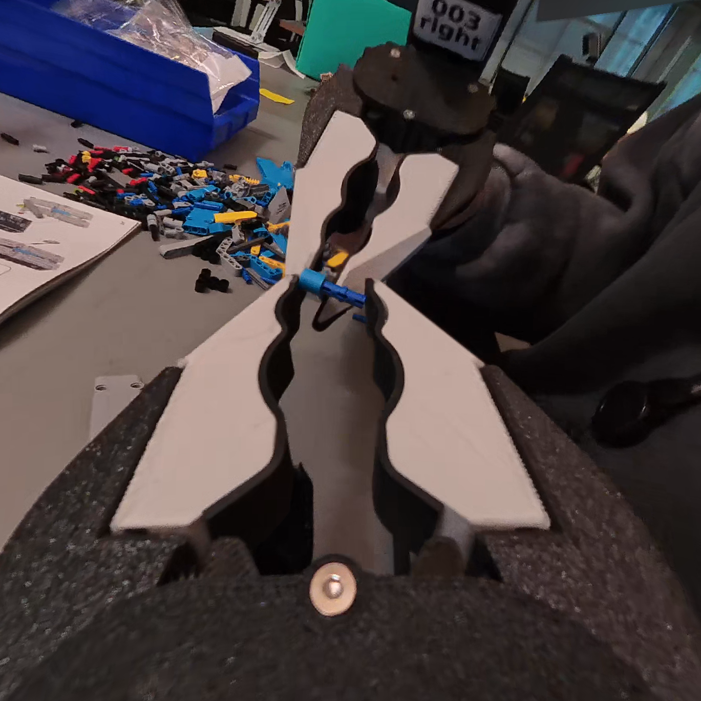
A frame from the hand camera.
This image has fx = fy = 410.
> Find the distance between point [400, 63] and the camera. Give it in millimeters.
200 mm
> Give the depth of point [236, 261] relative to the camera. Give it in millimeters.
347 mm
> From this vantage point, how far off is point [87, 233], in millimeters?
308 mm
